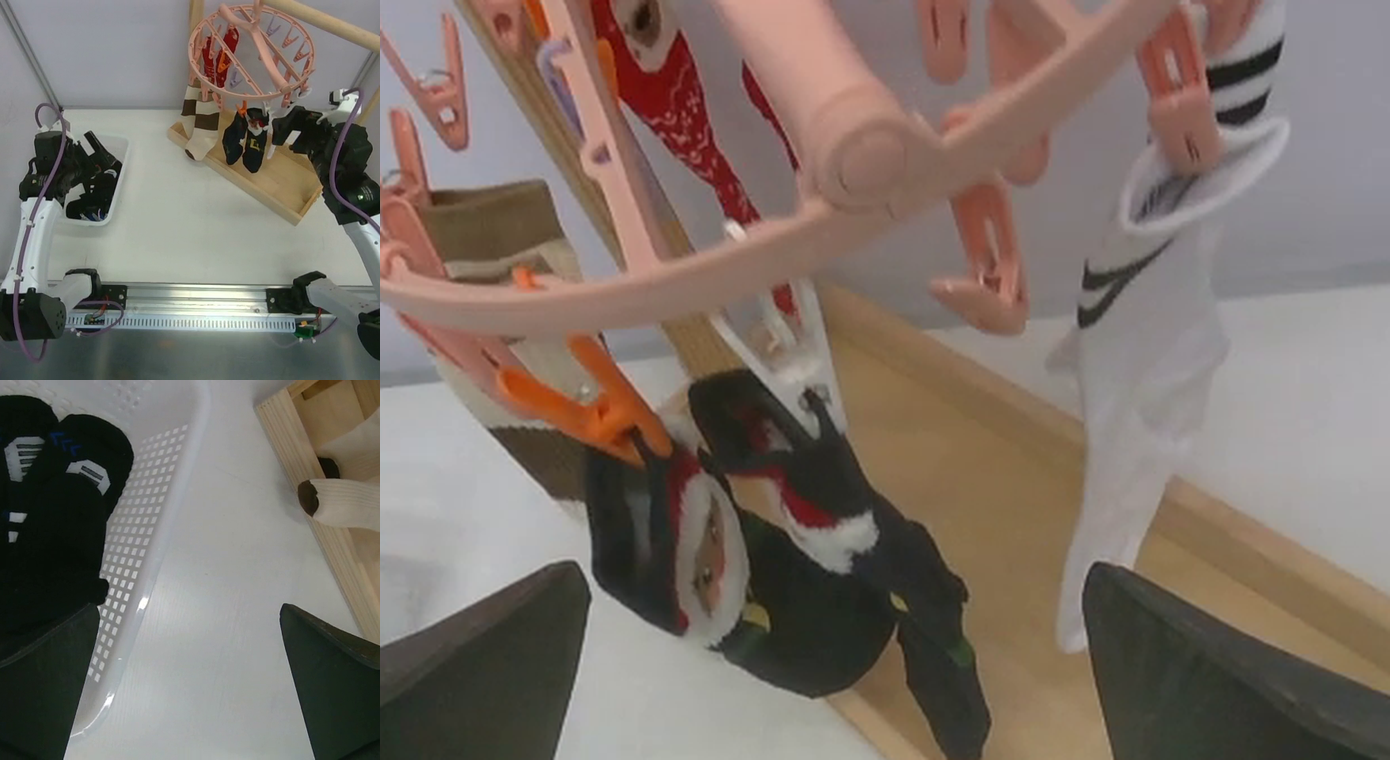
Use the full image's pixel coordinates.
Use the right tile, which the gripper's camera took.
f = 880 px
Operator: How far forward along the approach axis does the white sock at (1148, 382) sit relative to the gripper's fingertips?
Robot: Roughly 17.1 cm.
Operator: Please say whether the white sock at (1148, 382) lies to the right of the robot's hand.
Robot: Yes.
